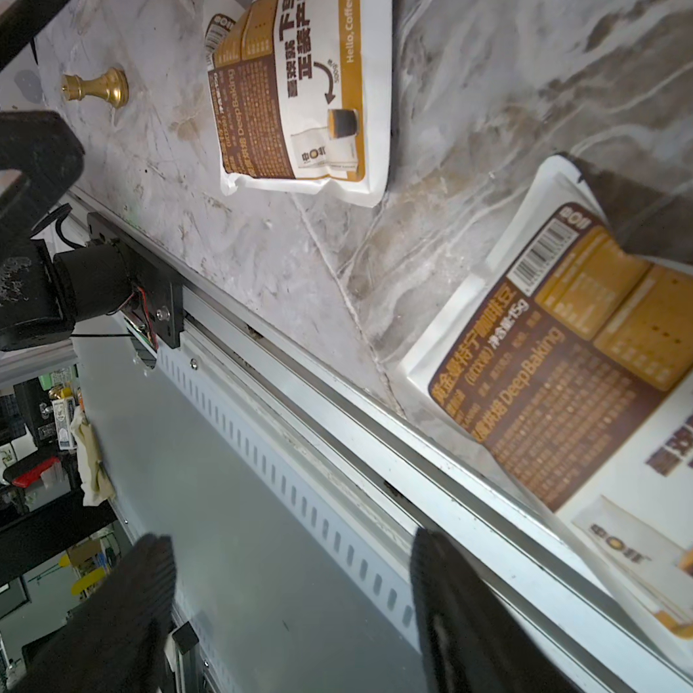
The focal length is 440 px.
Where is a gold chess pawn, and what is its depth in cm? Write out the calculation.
Location: (95, 87)
Endpoints: (62, 87), (128, 87)
Size in the image = 128 - 62 = 66 px
Physical size ~ 5.0 cm
Depth = focal length * physical size / size in the image = 440 * 5.0 / 66 = 33.3 cm
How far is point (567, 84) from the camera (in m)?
0.136
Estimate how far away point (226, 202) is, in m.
0.293
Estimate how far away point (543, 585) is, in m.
0.183
